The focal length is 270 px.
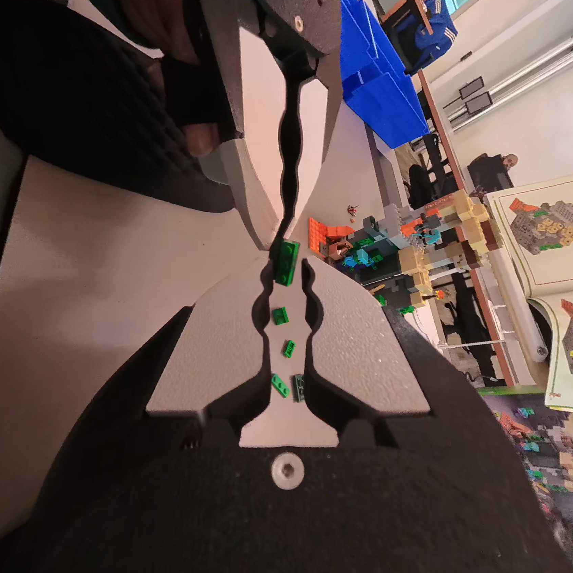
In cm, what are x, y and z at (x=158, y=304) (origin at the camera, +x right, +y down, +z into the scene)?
(-9.1, 1.3, 19.6)

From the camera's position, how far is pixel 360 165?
0.577 meters

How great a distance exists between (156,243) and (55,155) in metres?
0.076

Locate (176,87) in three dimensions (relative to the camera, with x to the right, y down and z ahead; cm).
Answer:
(-5.0, -9.1, 12.3)

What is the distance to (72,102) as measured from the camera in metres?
0.172

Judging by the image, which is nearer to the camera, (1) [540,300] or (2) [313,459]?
(2) [313,459]

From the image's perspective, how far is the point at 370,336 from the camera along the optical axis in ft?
0.273

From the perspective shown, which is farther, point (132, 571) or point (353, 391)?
point (353, 391)

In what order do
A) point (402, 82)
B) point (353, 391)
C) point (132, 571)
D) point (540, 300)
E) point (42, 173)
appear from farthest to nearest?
point (402, 82)
point (540, 300)
point (42, 173)
point (353, 391)
point (132, 571)

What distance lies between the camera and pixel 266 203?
0.428 feet

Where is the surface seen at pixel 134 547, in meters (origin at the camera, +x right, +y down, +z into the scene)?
(-0.023, 0.039, 0.042)

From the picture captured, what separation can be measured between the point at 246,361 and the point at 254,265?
2.04 inches

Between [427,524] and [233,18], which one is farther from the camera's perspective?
[233,18]

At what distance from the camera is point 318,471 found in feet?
0.165

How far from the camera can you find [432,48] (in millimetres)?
3258

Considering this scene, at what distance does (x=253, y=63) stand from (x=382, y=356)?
12.4 cm

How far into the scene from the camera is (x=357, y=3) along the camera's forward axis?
585mm

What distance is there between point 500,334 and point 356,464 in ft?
5.930

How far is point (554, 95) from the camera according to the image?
12.280ft

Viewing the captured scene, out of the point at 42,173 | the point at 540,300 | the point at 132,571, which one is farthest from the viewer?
the point at 540,300

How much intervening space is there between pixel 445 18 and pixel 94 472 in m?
4.857

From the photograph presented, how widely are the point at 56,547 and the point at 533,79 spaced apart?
6033mm

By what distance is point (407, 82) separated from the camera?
0.783 m
